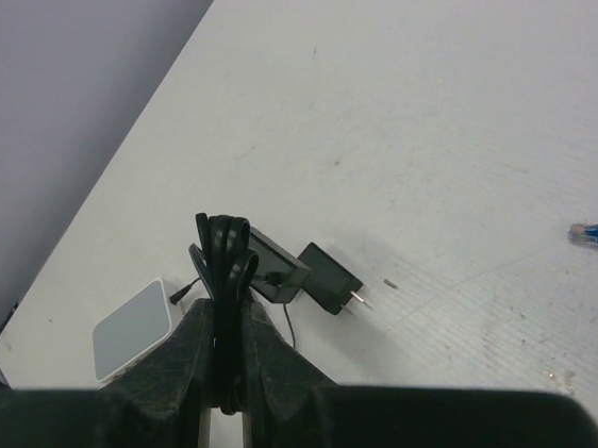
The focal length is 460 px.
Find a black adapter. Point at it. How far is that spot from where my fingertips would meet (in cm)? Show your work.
Where the fingertips would meet: pixel (227, 311), depth ≈ 14.9 cm
Black adapter: pixel (332, 286), depth ≈ 35.5 cm
Ahead = object depth - fingertip depth = 35.5 - 14.9 = 20.6 cm
Right of the fingertips ≈ 7.6 cm
Down from the fingertips ≈ 0.6 cm
Distance = √(ahead² + right² + down²) = √(20.6² + 7.6² + 0.6²) = 22.0 cm
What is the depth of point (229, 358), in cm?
12.7
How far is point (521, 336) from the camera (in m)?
0.302
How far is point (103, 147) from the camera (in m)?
0.630
